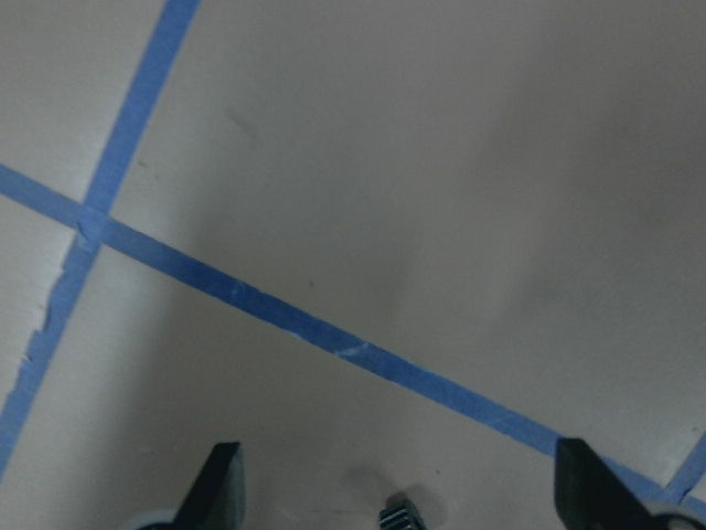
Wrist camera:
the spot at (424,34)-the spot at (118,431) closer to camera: the spot at (424,34)
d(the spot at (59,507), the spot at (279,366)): 10.7 centimetres
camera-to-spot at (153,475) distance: 19.9 centimetres
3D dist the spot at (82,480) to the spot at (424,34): 20.8 centimetres
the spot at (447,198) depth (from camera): 17.9 centimetres
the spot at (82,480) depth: 19.9 centimetres
